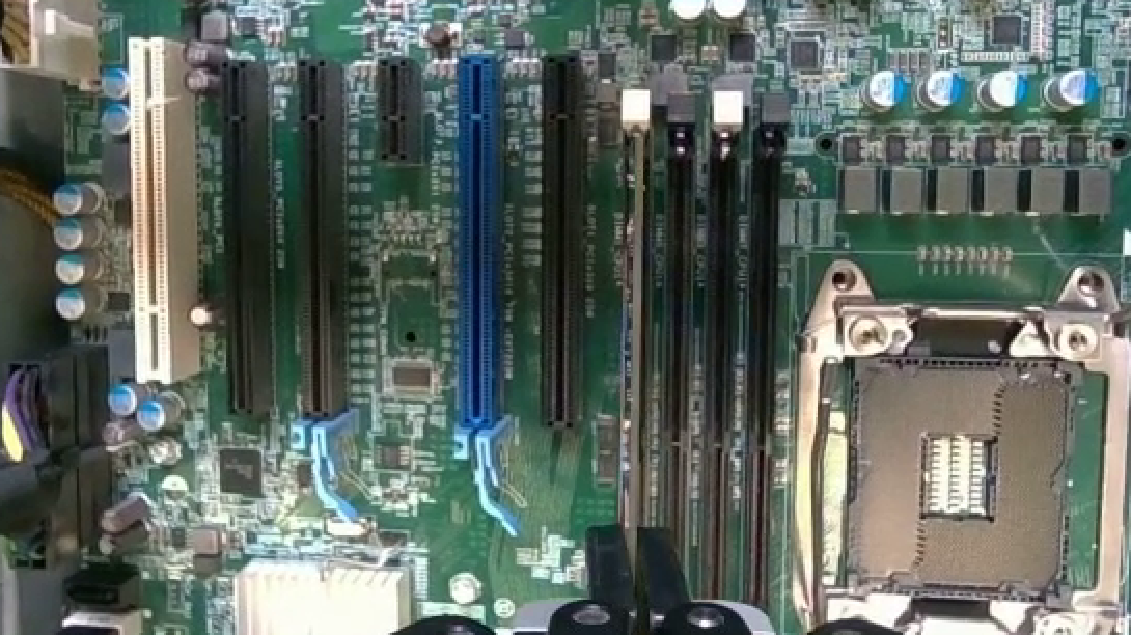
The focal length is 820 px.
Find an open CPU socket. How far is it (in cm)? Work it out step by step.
Position in the image: (951, 453)
Edges: (794, 482), (1126, 492)
Size in the image = √((1126 - 794)² + (492 - 482)²) = 332 px
True size ≈ 7.8 cm
Depth = focal length · true size / size in the image = 820 · 7.8 / 332 = 19.3 cm
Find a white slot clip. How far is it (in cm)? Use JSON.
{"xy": [633, 111], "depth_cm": 18.3}
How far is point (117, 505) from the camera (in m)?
0.218
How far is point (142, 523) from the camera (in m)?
0.221
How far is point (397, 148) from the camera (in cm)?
20.1
